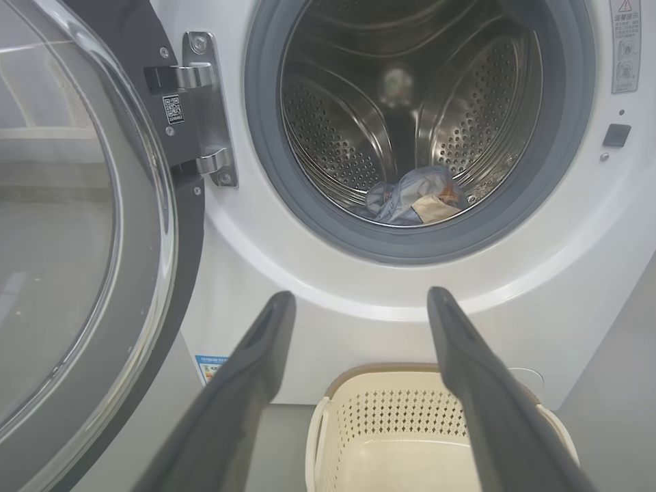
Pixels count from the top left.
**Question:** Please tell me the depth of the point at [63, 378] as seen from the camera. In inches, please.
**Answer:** 9.6

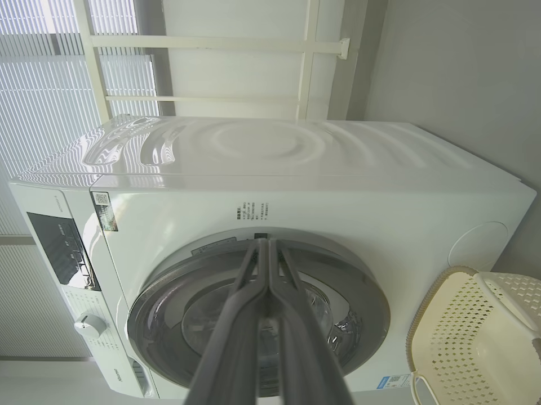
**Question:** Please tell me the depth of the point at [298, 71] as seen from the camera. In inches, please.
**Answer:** 52.7

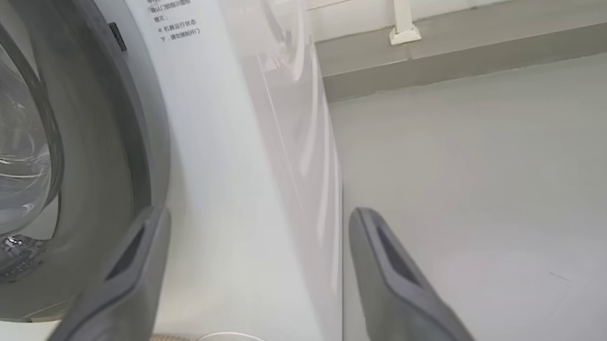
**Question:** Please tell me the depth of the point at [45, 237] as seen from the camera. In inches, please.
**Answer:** 15.6

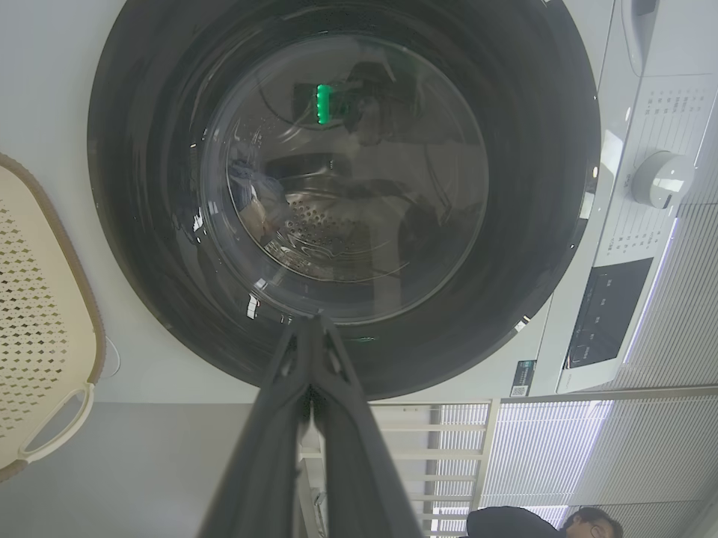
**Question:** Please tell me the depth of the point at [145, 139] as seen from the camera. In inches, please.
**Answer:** 13.3

